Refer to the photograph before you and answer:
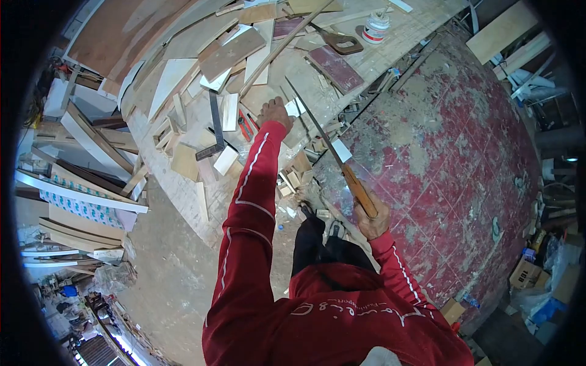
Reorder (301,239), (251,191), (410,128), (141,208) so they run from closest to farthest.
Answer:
(251,191), (301,239), (410,128), (141,208)

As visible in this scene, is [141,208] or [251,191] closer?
[251,191]

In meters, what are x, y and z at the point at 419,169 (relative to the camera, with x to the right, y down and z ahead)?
(0.801, -0.134, 1.114)

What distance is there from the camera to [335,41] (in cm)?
49.8

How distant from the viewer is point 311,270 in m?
0.549

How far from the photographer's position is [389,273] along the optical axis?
0.358 metres

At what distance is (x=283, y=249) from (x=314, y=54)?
1.217 meters

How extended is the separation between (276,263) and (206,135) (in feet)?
3.492

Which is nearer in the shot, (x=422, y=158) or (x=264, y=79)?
(x=264, y=79)

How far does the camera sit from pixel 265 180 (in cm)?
36.9

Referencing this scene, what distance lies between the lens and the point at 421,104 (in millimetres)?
1078

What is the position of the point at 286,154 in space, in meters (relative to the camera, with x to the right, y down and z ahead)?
(-0.051, -0.105, 0.564)

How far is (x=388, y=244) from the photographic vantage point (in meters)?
0.369

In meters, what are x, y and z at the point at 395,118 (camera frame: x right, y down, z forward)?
(0.620, -0.477, 1.097)

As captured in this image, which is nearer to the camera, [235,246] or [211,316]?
[211,316]

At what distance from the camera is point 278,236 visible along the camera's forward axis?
4.334ft

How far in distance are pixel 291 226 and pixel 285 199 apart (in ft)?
0.679

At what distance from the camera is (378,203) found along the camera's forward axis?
37.0 cm

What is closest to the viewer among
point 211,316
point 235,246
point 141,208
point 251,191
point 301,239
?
point 211,316

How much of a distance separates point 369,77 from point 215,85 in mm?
522

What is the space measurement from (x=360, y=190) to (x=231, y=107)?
1.541 ft

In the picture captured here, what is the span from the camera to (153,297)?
144.8 centimetres

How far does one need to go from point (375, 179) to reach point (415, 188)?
31.2 cm
